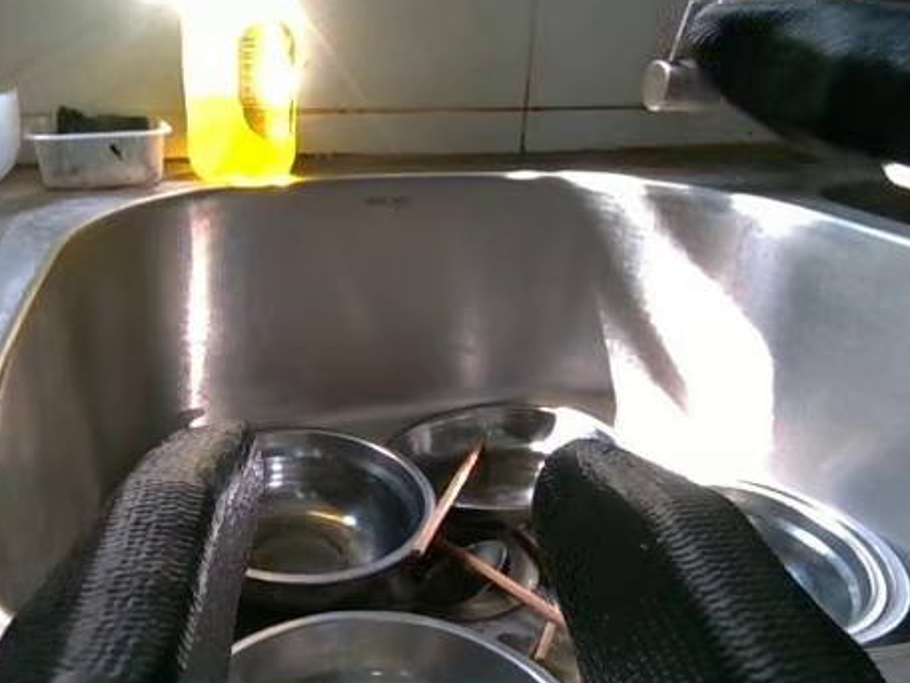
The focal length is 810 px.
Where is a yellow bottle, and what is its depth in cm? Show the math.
Pixel: (238, 32)
Edge pixels: (184, 51), (294, 46)
Size in pixels = √((294 − 184)² + (51 − 46)²) = 110 px
Physical size ≈ 7.0 cm
Distance from the camera = focal length × physical size / size in pixels = 810 × 7.0 / 110 = 51.5 cm
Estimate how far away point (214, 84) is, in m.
0.514
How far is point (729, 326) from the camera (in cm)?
53.7
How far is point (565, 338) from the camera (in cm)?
60.8
